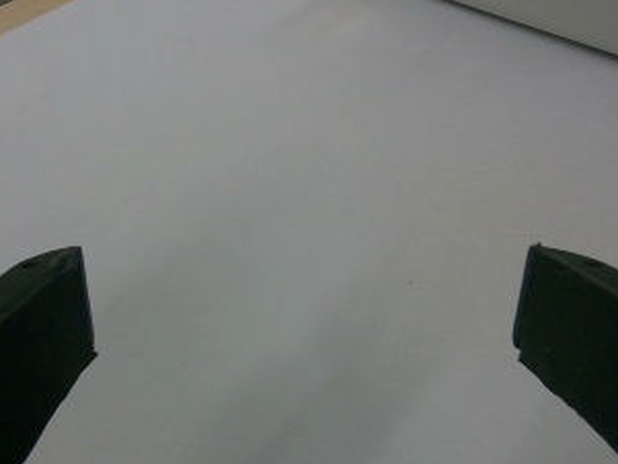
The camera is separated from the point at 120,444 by 0.160 m.
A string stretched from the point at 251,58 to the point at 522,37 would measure 0.187 m.
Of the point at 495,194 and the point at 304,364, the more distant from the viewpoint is the point at 495,194.
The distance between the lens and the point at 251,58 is 0.306 m.
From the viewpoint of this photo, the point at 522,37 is 0.319 m away.
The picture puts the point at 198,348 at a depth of 0.183 m.
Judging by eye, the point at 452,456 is 0.163 m from the camera.
